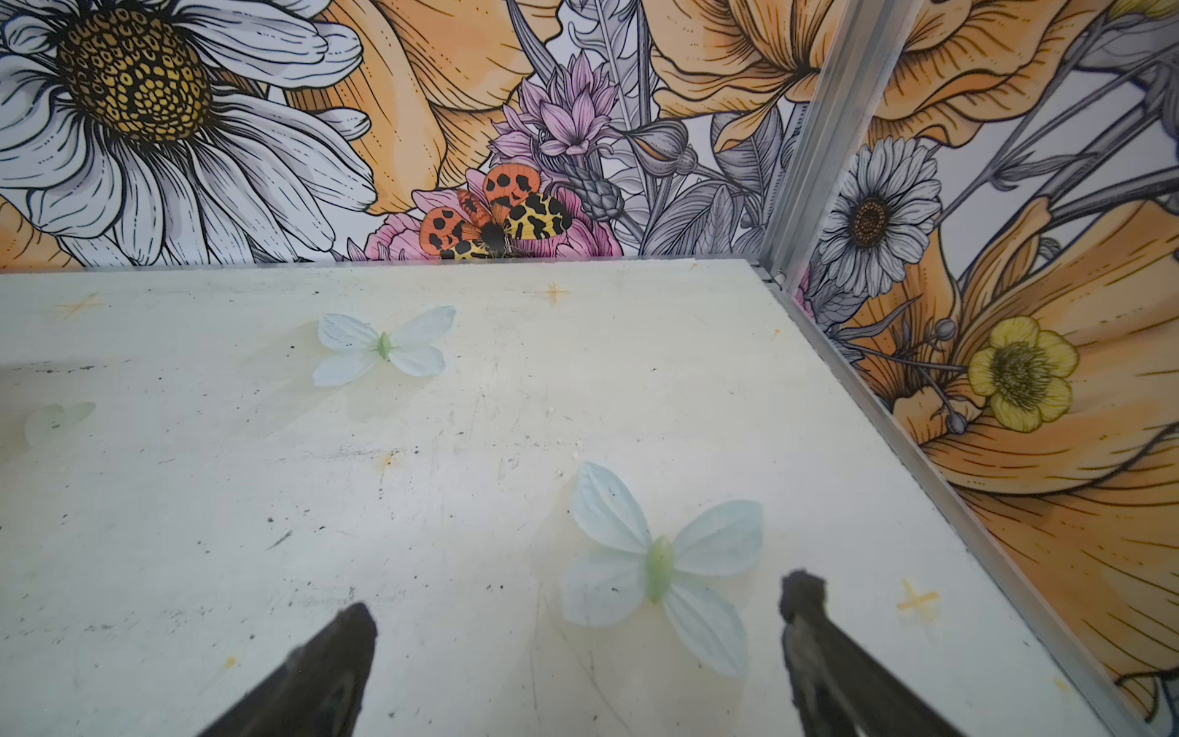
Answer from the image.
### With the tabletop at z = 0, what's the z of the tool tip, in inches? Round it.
4

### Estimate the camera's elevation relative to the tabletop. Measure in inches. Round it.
8

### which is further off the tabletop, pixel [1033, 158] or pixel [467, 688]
pixel [1033, 158]

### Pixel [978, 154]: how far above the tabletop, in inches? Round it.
5

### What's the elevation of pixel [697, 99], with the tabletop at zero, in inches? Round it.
5

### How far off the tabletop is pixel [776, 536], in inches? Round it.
0

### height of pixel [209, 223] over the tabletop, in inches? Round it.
1

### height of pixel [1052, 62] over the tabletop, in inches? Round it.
7

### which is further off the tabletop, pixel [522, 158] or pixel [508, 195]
pixel [522, 158]

